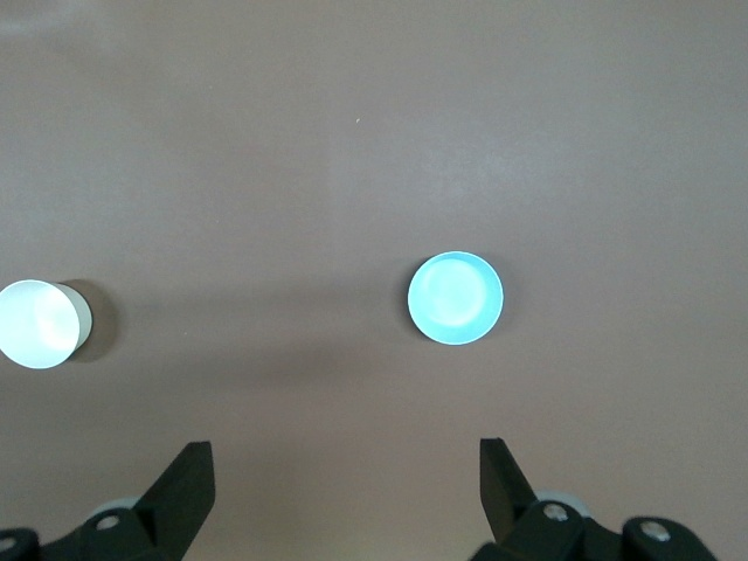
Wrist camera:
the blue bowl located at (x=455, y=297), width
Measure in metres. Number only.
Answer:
0.124
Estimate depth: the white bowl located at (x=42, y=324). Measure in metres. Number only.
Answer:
0.602
